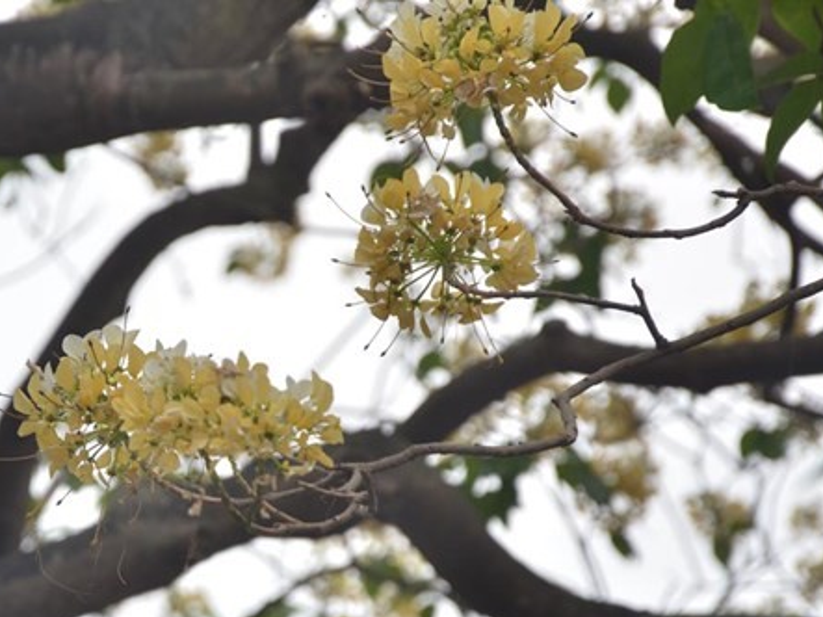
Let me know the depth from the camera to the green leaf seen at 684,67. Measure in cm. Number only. 185.1
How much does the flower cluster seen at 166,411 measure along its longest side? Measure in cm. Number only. 21.6
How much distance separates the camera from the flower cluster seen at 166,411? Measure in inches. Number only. 62.8
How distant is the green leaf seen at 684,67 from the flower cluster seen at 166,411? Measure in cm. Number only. 52.5
